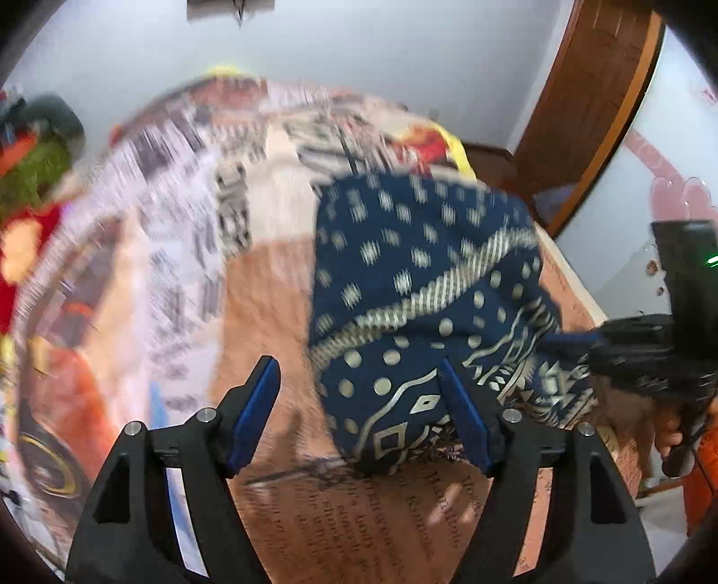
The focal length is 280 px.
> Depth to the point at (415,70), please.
Its depth is about 121.3 centimeters.
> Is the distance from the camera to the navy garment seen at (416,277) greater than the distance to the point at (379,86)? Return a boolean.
false
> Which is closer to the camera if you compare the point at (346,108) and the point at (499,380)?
Pretty sure it's the point at (499,380).
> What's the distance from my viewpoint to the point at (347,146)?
33.3 centimeters or so.
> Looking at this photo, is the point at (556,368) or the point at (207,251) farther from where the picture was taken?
The point at (207,251).
